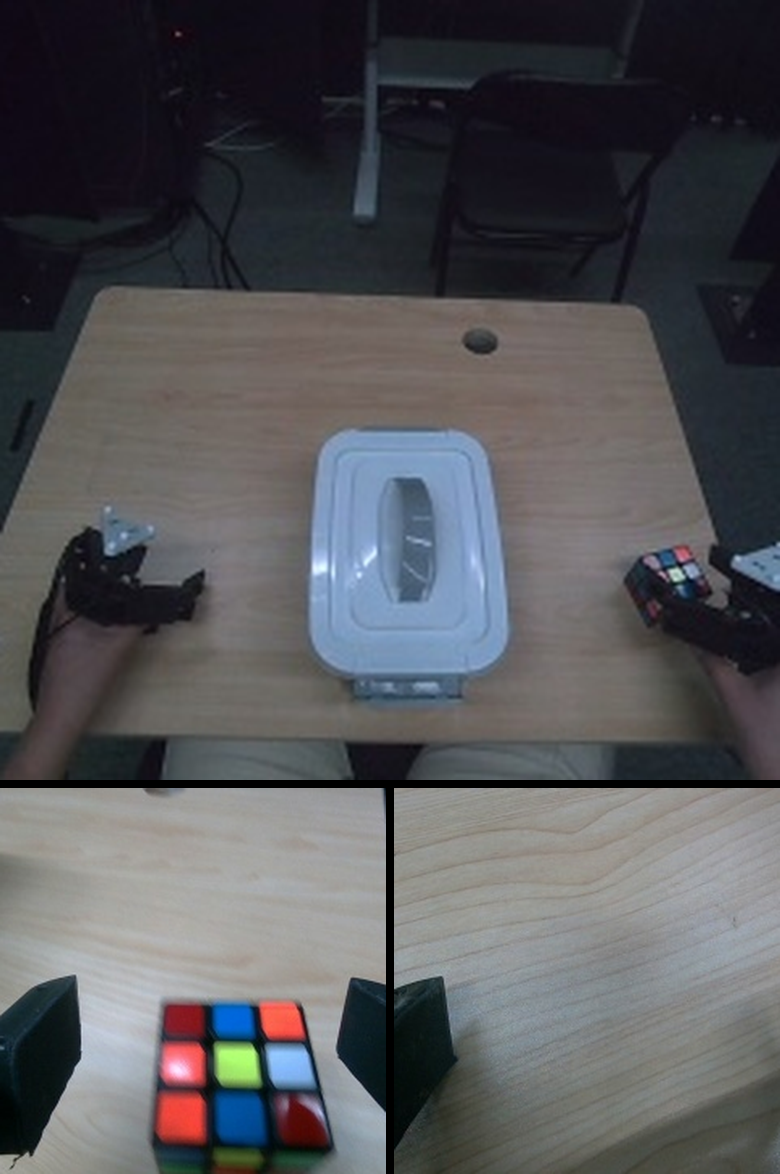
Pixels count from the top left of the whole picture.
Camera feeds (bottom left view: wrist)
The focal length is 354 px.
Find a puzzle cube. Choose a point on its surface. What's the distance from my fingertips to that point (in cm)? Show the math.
Where the fingertips would meet: pixel (202, 1003), depth ≈ 11.2 cm
Puzzle cube: pixel (234, 1080), depth ≈ 11.7 cm
Ahead = object depth − fingertip depth = 11.7 − 11.2 = 0.5 cm
Right of the fingertips ≈ 1.1 cm
Down from the fingertips ≈ 2.6 cm
Distance = √(ahead² + right² + down²) = √(0.5² + 1.1² + 2.6²) = 2.9 cm
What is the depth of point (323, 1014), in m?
0.202
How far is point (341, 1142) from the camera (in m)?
0.157
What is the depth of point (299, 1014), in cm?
13.4
